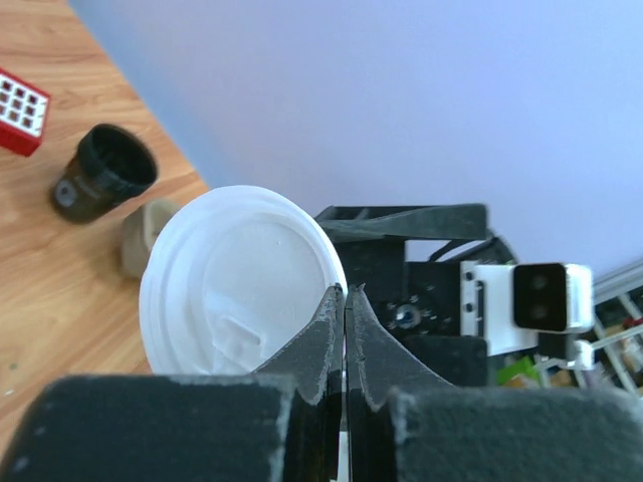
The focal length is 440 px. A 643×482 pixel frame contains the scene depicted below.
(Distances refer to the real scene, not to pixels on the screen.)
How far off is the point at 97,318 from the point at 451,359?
44.1 cm

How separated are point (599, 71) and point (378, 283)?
24.13 inches

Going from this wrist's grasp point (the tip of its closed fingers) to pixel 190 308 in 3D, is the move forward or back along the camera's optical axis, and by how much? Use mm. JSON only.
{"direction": "forward", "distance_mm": 35}

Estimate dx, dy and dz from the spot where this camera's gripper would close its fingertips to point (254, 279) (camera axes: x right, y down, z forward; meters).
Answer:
(-0.035, -0.003, 0.026)

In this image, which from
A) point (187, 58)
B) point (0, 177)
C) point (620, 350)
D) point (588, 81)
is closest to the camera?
point (0, 177)

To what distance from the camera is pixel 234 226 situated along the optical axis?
6.95 inches

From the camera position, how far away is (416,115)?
0.741 metres

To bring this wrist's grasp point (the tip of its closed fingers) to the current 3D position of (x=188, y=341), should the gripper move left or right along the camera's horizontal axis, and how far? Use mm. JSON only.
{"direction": "left", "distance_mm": 63}

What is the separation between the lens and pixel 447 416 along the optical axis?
0.032 metres

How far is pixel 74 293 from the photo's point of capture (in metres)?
0.525

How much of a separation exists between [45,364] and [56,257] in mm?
131

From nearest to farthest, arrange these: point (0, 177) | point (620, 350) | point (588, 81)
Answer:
point (0, 177), point (588, 81), point (620, 350)

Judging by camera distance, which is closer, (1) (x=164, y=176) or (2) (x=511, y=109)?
(2) (x=511, y=109)

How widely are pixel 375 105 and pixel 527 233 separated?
357 mm

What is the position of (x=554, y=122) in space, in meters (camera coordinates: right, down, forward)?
(0.381, -0.195, 0.686)

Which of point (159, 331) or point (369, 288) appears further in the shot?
point (369, 288)

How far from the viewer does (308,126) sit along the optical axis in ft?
2.615

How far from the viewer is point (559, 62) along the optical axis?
2.146 feet

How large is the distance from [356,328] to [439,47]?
2.306 feet

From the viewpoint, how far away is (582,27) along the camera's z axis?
62.9cm

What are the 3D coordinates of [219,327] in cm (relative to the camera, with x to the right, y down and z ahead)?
(-4.1, 3.6, 18.0)

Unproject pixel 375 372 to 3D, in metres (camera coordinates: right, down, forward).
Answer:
(0.010, 0.024, 0.078)

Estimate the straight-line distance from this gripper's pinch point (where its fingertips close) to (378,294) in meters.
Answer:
0.129

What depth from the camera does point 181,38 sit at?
805mm

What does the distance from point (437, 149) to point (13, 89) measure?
615 mm

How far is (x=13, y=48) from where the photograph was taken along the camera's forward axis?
2.086 ft

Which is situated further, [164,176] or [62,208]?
[164,176]
